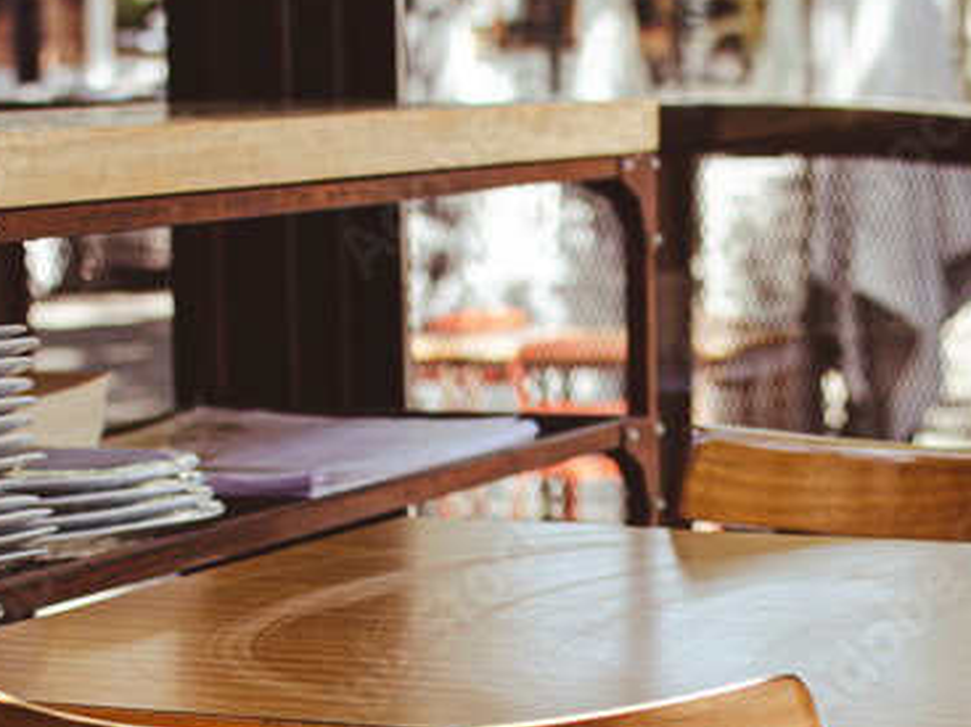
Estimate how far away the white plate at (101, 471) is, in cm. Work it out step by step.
Edges: (20, 472), (197, 464)
Real span ≈ 13.8 cm
Span in the image = √((197 − 20)² + (472 − 464)²) = 177 px
Focal length ≈ 2830 px
Distance = focal length × real span / span in the image = 2830 × 13.8 / 177 = 220.6 cm
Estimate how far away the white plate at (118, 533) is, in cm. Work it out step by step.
Edges: (46, 546), (222, 502)
Real span ≈ 13.7 cm
Span in the image = √((222 − 46)² + (546 − 502)²) = 181 px
Distance = focal length × real span / span in the image = 2830 × 13.7 / 181 = 214.2 cm
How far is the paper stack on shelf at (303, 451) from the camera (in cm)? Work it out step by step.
Edges: (118, 437), (498, 451)
Real span ≈ 35.0 cm
Span in the image = √((498 − 118)² + (451 − 437)²) = 380 px
Distance = focal length × real span / span in the image = 2830 × 35.0 / 380 = 260.7 cm
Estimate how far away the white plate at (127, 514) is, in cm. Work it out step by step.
Edges: (53, 519), (219, 501)
Real span ≈ 13.0 cm
Span in the image = √((219 − 53)² + (519 − 501)²) = 167 px
Distance = focal length × real span / span in the image = 2830 × 13.0 / 167 = 220.3 cm
